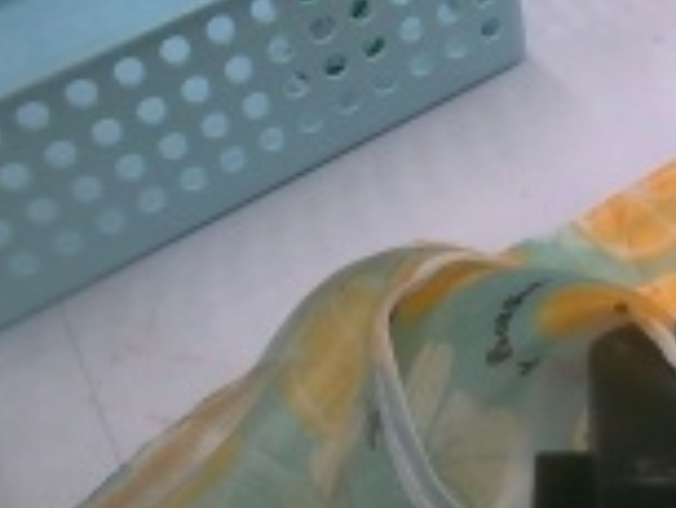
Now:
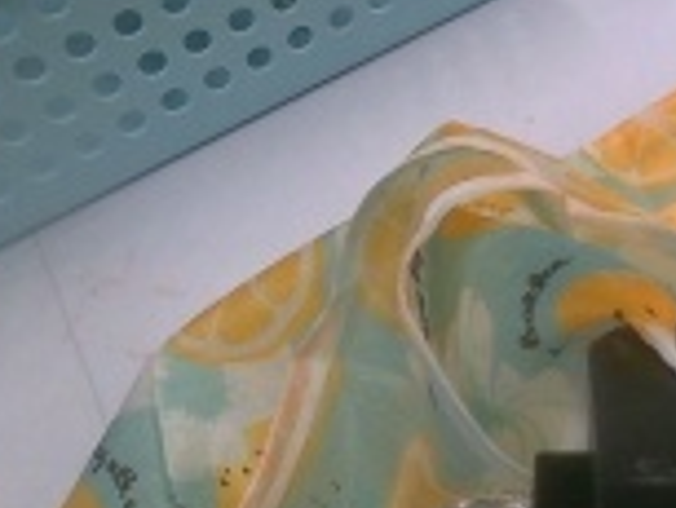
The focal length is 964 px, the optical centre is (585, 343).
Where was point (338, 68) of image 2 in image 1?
[344, 145]
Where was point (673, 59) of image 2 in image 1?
[659, 136]
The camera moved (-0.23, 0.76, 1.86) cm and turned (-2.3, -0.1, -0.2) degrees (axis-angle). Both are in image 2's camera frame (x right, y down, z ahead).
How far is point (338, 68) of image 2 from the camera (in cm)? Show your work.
In image 1: (344, 145)
Lens distortion: small
Without the rotation = (344, 145) rotated by (2.3, 0.1, 0.2) degrees = (344, 104)
Shift in y = 104 - 68 = 36 px
Pixels from centre = 104 - 343 = -239 px
Depth = (focal length * move down - pixels from centre * move ahead) / shift = (964 * 0.76 - (-239) * 1.86) / 36 = (732.64 - (-444.54)) / 36 = 1177.18 / 36 = 32.7 cm
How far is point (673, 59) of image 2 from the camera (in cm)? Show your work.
In image 1: (659, 136)
Lens distortion: small
Without the rotation = (659, 136) rotated by (2.3, 0.1, 0.2) degrees = (662, 95)
Shift in y = 95 - 59 = 36 px
Pixels from centre = 95 - 343 = -248 px
Depth = (focal length * move down - pixels from centre * move ahead) / shift = (964 * 0.76 - (-248) * 1.86) / 36 = (732.64 - (-461.28)) / 36 = 1193.92 / 36 = 33.2 cm
